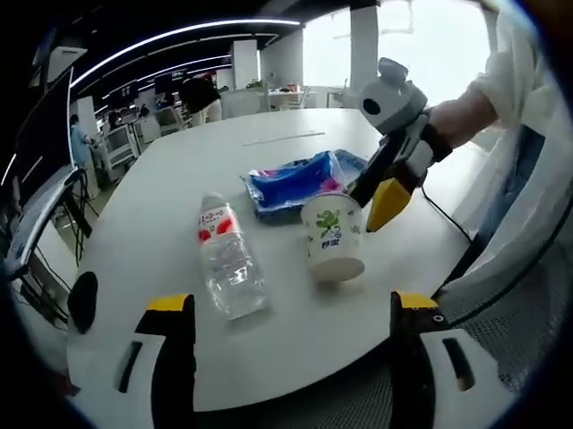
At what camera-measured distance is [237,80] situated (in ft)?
14.506

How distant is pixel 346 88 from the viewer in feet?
9.250

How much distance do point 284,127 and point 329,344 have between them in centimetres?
73.5

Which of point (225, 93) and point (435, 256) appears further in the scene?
point (225, 93)

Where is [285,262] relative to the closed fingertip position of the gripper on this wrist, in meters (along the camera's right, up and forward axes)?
(-0.007, -0.008, 0.092)

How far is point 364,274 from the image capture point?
0.648 ft

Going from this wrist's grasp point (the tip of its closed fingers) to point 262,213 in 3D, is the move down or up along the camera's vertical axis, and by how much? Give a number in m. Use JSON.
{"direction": "up", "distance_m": 0.050}

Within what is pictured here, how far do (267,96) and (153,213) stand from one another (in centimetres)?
160.5

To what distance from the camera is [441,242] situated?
8.80 inches

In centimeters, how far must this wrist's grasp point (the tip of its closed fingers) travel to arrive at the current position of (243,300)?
5.7

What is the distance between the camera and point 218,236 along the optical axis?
6.87 inches

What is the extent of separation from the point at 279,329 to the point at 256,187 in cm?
19.7

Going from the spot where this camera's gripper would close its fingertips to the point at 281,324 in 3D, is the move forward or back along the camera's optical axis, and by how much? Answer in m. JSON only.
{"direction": "forward", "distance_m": 0.033}

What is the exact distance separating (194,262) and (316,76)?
4.566 metres

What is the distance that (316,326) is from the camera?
0.155 metres

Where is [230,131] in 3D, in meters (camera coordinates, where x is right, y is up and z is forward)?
(-0.259, 0.335, 0.705)

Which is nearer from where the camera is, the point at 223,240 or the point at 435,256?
the point at 223,240

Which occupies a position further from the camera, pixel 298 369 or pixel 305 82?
pixel 305 82

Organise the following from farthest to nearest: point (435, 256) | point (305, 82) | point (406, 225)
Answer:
1. point (305, 82)
2. point (406, 225)
3. point (435, 256)

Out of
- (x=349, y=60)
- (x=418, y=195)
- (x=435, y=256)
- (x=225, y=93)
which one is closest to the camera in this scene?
(x=435, y=256)

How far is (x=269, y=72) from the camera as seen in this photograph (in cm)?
502.1

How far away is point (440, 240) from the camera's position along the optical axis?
226mm

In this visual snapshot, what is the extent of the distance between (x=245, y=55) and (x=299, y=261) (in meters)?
6.286

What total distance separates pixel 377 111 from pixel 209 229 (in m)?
0.229

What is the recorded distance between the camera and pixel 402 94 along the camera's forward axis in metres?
0.150

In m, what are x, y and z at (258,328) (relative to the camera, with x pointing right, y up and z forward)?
(-0.033, -0.110, 0.153)

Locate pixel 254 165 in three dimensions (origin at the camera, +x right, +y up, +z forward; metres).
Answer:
(-0.089, 0.109, 0.425)
